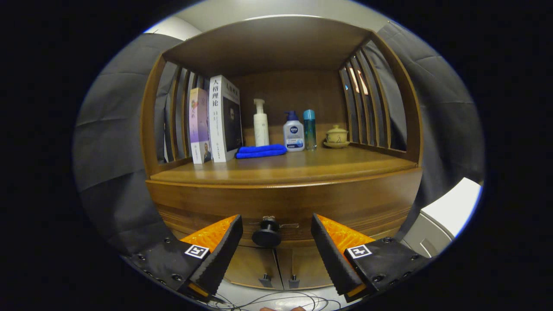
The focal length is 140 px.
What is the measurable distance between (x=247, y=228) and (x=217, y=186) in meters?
0.090

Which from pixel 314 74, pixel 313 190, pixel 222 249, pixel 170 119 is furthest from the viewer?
pixel 314 74

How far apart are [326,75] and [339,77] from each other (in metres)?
0.055

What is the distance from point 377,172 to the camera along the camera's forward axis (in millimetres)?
180

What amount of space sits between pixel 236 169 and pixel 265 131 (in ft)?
0.713

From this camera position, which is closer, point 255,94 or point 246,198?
point 246,198

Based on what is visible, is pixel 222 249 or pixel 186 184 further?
pixel 186 184

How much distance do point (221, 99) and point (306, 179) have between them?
12.18 inches

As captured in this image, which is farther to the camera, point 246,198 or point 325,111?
point 325,111

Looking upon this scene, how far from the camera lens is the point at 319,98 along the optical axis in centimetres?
48.6

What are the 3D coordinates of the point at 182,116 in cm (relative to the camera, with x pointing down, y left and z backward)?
(-15.1, 28.6, -32.5)

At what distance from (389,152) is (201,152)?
470mm

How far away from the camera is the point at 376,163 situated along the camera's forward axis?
0.695 feet

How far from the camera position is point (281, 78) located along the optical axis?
47.7 cm

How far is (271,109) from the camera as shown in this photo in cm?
50.8

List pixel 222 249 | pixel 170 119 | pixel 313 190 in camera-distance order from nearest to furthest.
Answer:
pixel 222 249 → pixel 313 190 → pixel 170 119

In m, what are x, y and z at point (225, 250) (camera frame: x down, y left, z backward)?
(0.078, 0.042, -0.081)

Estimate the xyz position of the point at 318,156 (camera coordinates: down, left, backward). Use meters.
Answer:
(-0.014, -0.092, -0.328)

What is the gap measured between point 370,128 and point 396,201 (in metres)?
0.267

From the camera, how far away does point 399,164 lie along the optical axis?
185 millimetres

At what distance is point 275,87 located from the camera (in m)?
0.487

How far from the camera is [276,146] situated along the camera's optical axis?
375 millimetres

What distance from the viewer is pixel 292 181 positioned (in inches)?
7.50
